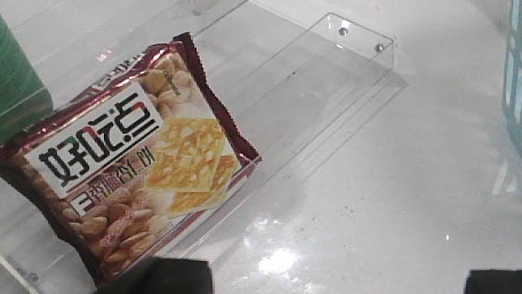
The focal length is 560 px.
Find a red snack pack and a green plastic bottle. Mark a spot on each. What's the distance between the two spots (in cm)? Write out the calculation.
Red snack pack: pixel (145, 152), depth ≈ 37.1 cm
Green plastic bottle: pixel (14, 100), depth ≈ 34.4 cm
Gap in the image plane ≈ 7.6 cm
Depth gap = 37.1 - 34.4 = 2.7 cm
Total distance = √(gap in the image plane² + depth gap²) = √(7.6² + 2.7²) = 8.1 cm
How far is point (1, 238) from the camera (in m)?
0.442
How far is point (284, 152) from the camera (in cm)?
47.7
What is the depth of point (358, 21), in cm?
58.5
